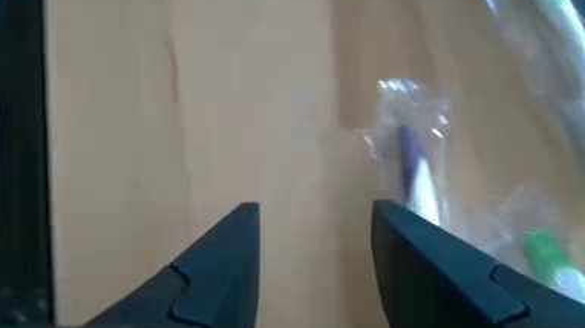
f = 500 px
fingertips to the purple toothbrush @ x=405, y=157 = 1.6 inches
